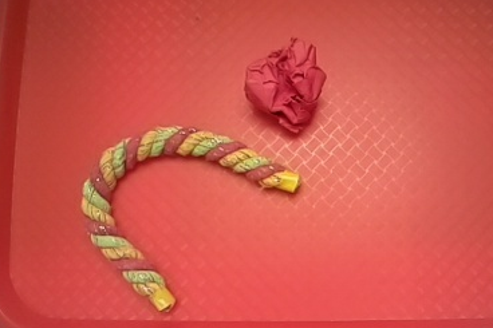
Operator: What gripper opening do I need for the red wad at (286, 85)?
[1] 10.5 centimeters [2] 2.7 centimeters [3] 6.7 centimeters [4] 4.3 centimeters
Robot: 4
